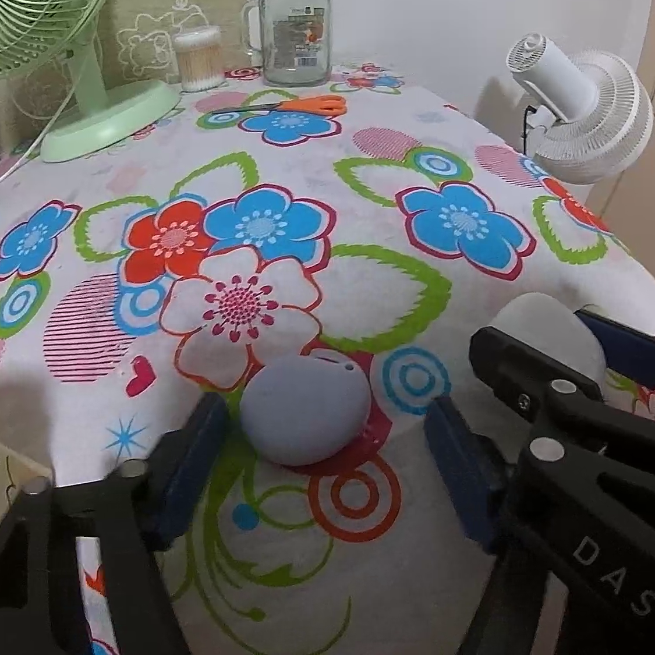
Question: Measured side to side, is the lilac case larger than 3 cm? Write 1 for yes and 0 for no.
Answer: 1

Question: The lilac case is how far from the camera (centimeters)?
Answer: 11.4 cm.

